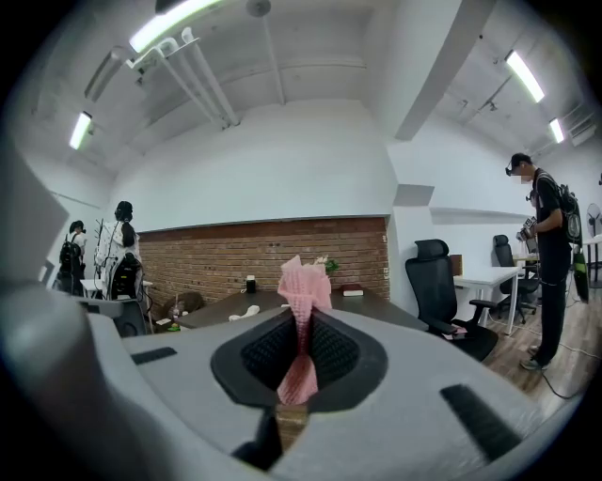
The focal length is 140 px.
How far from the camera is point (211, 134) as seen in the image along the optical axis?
1.503m

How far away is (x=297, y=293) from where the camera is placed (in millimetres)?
98

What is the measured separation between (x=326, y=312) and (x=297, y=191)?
1264 mm

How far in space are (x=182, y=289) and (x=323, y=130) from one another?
250.5 centimetres

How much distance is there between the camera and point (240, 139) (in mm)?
1427

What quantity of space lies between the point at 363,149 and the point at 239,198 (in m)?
1.366

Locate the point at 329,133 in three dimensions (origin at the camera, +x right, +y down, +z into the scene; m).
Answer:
(0.290, -1.120, 1.332)

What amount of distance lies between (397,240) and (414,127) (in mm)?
1047

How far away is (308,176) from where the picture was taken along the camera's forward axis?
1275 mm

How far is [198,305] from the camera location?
111.6 centimetres

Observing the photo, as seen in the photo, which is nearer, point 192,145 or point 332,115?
point 332,115

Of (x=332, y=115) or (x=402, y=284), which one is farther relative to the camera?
(x=332, y=115)

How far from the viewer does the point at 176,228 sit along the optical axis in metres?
1.391

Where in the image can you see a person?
[547, 255]

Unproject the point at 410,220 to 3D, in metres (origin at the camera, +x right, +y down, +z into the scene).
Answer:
(0.961, -0.142, 1.083)

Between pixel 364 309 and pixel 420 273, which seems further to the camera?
pixel 420 273

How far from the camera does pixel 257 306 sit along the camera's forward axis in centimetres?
73.5

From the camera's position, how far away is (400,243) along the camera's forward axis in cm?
106.8
